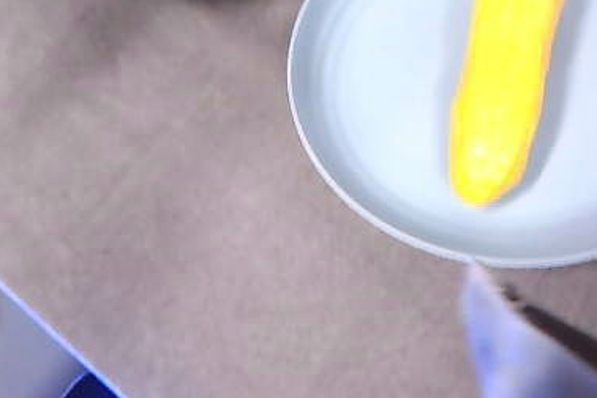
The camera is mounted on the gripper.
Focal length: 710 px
Right or left — which way should the gripper go to back away from the yellow corn @ [506, 65]?

left

What is the camera-frame offset (left/right, up/down, forward/back) of the light-blue plate @ [381, 82] relative to the yellow corn @ [506, 65]? Report lengths in mm. A rough figure will do. Positive means right and up and forward.

(-45, -3, 45)

